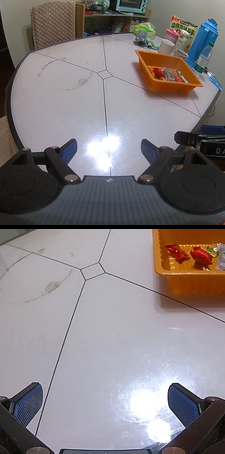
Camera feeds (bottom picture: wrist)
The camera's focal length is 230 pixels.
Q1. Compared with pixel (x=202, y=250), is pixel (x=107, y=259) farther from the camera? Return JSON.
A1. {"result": true}

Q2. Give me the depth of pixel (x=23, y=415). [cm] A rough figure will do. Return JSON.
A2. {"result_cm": 10}

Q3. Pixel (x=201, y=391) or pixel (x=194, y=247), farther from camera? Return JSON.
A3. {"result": "pixel (x=194, y=247)"}

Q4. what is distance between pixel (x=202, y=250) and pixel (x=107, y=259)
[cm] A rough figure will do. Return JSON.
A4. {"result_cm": 21}

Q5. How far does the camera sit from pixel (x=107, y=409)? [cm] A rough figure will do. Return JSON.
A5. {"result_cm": 30}

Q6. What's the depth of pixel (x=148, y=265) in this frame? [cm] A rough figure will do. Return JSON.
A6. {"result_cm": 46}

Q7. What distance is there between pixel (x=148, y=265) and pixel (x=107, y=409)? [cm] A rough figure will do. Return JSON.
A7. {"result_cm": 31}

